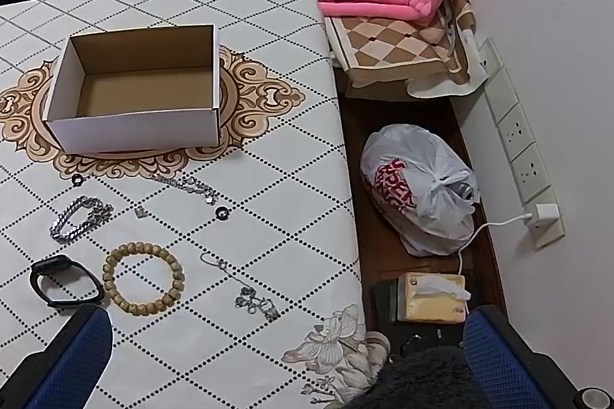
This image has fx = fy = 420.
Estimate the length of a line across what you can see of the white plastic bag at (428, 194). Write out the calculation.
Physical size ≈ 30.9 cm
Edges: (383, 128), (463, 245)
Size in the image = sqrt((463 - 383)^2 + (245 - 128)^2) = 142 px
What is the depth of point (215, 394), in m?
0.347
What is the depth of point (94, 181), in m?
0.422
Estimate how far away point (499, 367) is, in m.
0.086
